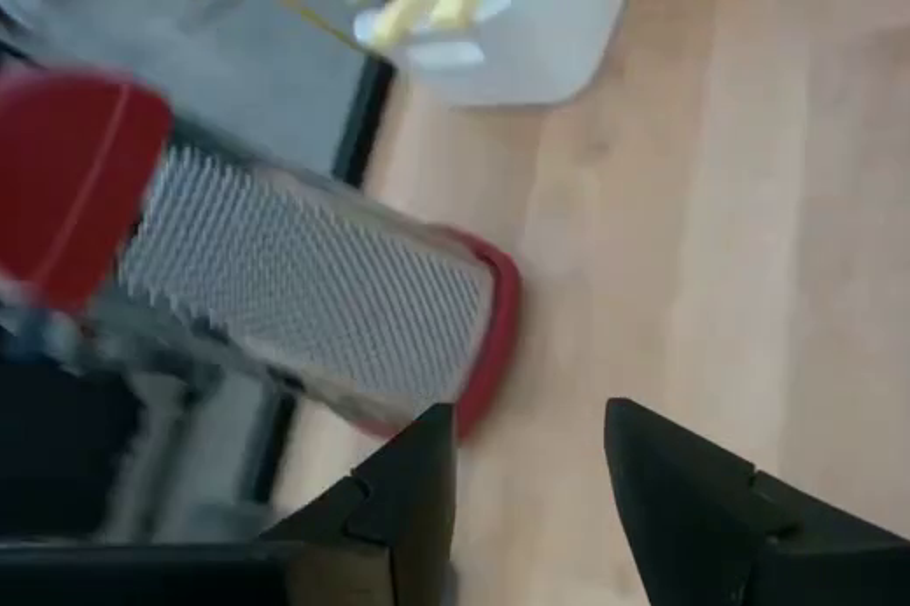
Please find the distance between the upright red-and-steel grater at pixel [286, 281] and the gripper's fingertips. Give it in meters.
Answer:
0.130
